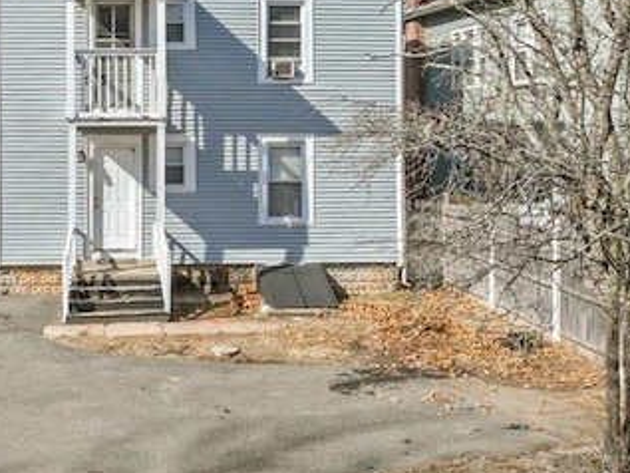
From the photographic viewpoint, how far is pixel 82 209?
1714cm

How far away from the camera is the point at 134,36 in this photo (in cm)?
1724

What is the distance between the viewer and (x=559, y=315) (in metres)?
14.0

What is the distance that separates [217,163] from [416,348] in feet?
19.1

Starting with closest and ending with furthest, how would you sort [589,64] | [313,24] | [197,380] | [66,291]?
[589,64] < [197,380] < [66,291] < [313,24]

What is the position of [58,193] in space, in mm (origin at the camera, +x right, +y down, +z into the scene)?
(-5068, -833, 16872)

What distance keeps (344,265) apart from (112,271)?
189 inches

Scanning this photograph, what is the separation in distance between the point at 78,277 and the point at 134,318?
61.5 inches

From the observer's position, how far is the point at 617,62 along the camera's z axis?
730 centimetres

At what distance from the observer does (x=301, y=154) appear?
18.0 m

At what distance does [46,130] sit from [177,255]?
3.60m

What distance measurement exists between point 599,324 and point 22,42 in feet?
37.3

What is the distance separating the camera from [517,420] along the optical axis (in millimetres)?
10441

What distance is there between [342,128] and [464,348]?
573 cm

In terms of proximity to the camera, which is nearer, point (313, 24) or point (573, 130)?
point (573, 130)

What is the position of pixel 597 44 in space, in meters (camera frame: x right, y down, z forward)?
(2.53, -1.75, 8.21)

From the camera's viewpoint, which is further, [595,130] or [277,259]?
[277,259]

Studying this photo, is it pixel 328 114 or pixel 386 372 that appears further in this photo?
pixel 328 114

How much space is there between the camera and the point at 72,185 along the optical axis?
16.3 metres

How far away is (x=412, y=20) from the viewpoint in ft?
94.3

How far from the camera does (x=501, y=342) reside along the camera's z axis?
557 inches

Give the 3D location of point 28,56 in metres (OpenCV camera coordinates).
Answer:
(-5.61, -3.53, 16.48)

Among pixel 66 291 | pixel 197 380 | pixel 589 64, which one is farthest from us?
pixel 66 291
